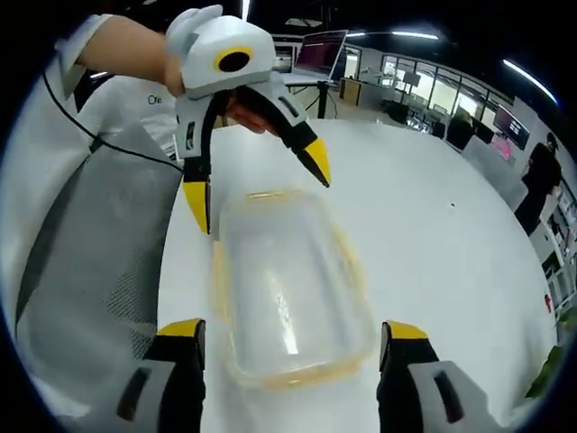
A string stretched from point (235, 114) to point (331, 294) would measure 24.4 centimeters.
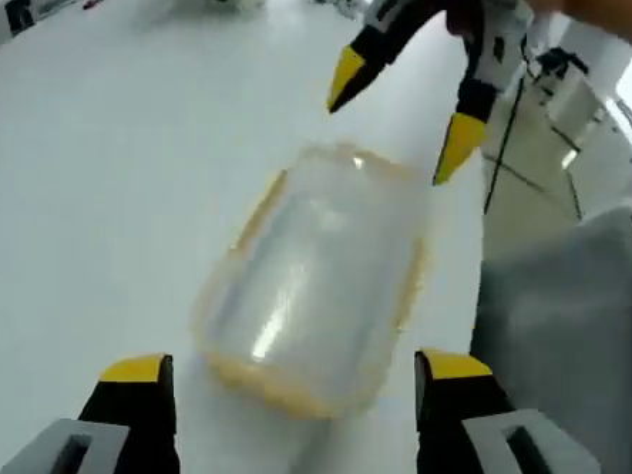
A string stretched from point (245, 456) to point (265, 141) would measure 30.0 centimeters.
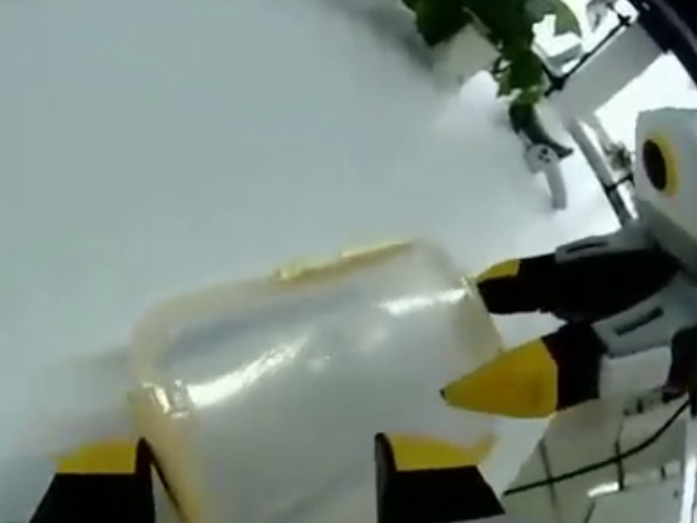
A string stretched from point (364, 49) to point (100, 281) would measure 45.8 centimeters.
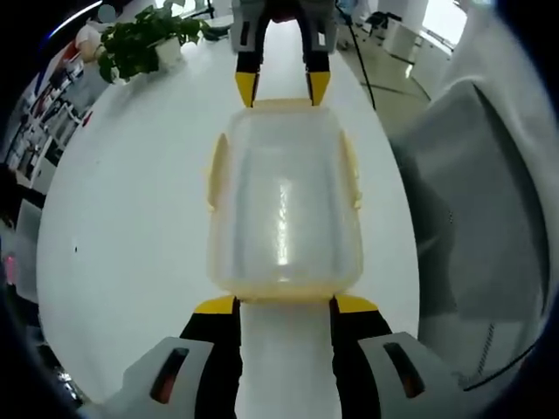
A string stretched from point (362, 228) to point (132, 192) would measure 34.0 centimeters.
